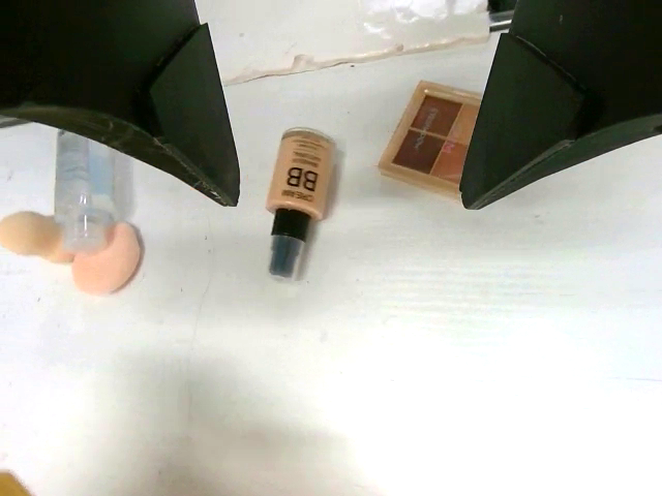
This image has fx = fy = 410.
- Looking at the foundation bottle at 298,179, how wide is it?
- 1.5in, roughly.
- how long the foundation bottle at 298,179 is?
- close to 3.8in
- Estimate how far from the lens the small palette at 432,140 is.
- Somewhere near 10.0in.
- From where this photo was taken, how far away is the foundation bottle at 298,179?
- Roughly 10.0in from the viewpoint.
